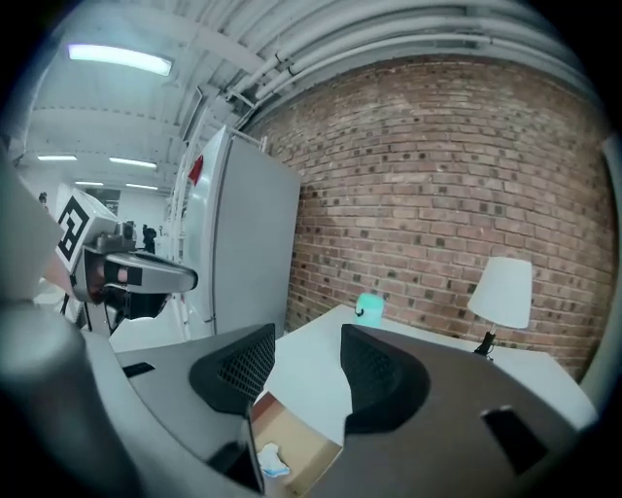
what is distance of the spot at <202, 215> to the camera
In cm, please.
Approximately 50.0 cm.
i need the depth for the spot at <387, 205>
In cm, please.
About 65.5 cm.
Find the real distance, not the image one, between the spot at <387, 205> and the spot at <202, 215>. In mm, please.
They're about 821 mm apart.
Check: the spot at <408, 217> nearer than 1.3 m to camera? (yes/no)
Yes
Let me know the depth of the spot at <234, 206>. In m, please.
The camera is 0.581 m from the spot at <234, 206>.
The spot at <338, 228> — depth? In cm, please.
Roughly 81.2 cm from the viewpoint.
